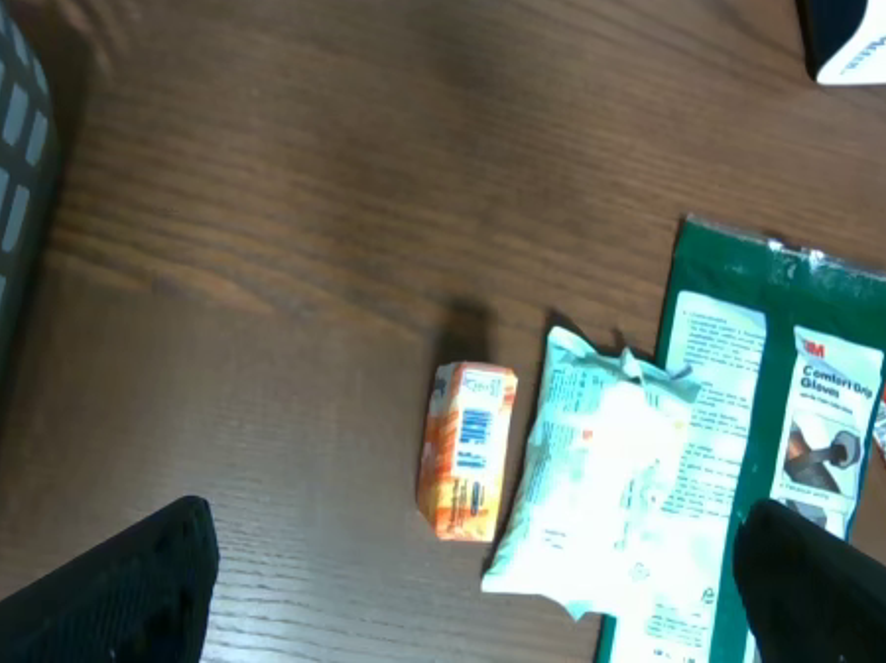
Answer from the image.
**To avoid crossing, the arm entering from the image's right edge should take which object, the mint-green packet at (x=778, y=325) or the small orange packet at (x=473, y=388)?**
the mint-green packet

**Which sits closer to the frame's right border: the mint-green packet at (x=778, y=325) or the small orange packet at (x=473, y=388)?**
the mint-green packet

